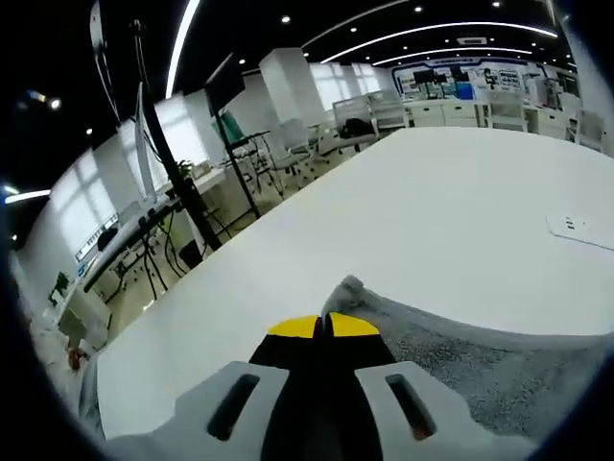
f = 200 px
[INFO] depth to the spot at pixel (208, 140): 11.1 feet
[INFO] measured distance the spot at pixel (407, 378) to the spot at pixel (465, 129): 2.6 feet
[INFO] depth at the spot at pixel (465, 129): 1.7 feet
[INFO] camera-to-spot at pixel (275, 83) distance: 10.7 feet
[INFO] depth of the spot at pixel (217, 109): 4.1 feet
[INFO] farther from viewpoint the spot at pixel (407, 378) vs the spot at pixel (378, 75): the spot at pixel (378, 75)
